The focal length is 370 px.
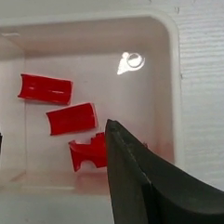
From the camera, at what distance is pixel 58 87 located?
0.239 m

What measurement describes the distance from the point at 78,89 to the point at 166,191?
172mm

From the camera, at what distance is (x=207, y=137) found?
0.797ft

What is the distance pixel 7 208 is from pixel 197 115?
0.468 ft

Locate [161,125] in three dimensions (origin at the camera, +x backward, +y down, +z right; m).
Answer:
(-0.223, 0.008, 0.028)

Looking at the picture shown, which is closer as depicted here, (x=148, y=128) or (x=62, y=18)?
(x=62, y=18)

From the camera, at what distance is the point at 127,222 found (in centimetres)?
9.9

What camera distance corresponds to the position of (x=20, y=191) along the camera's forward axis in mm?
200

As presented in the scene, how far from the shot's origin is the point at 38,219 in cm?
25.1

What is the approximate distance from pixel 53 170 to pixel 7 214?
45 millimetres

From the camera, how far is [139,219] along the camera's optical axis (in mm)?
84

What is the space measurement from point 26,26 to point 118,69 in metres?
0.074

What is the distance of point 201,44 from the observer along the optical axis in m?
0.244

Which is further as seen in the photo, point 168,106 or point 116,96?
point 116,96

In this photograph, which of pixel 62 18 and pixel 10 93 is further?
pixel 10 93

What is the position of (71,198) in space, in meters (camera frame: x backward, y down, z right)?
(-0.249, 0.058, -0.028)

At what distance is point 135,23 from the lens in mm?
198
